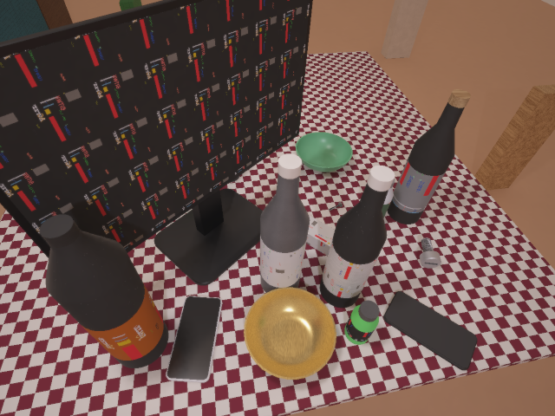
the bottle at pixel (103, 292) ↔ the bolt at pixel (428, 255) distance (mm)	570
farthest of the bottle at pixel (103, 292) and the bolt at pixel (428, 255)	bolt
Distance (the surface at (282, 62), the surface at (96, 220)) (mm)	394
the surface at (42, 275) depth (from camera) (mm)	630
